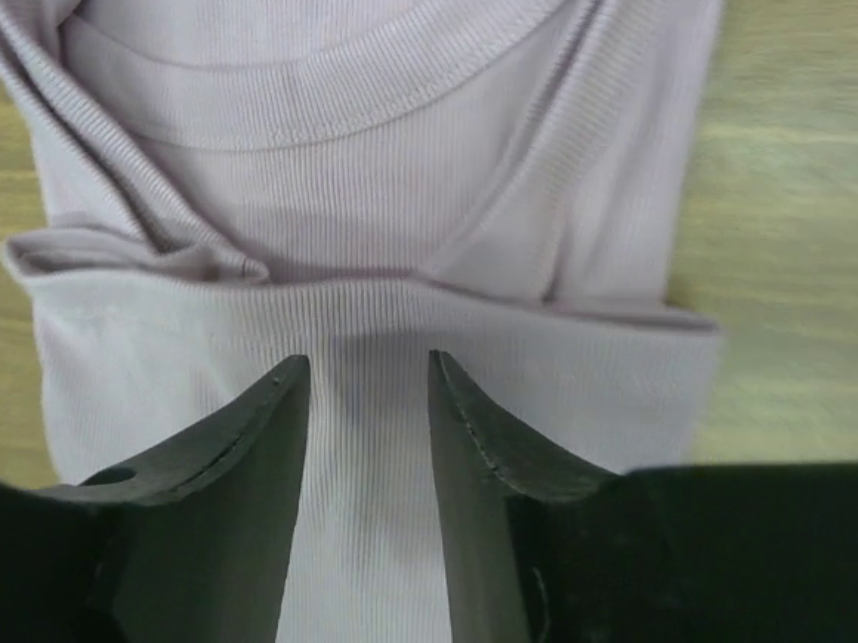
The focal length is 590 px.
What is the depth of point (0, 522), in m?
0.04
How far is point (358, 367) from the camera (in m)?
0.17
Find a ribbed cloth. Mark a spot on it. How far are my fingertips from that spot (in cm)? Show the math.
Where the fingertips would meet: pixel (367, 368), depth ~ 14.9 cm
Ribbed cloth: pixel (284, 170), depth ~ 17.8 cm
Forward = object depth - fingertip depth = 17.8 - 14.9 = 2.9 cm
Right of the fingertips ~ -2.6 cm
Down from the fingertips ~ -5.6 cm
Distance = sqrt(forward**2 + right**2 + down**2) = sqrt(2.9**2 + (-2.6)**2 + (-5.6)**2) = 6.8 cm
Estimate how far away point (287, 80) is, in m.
0.17
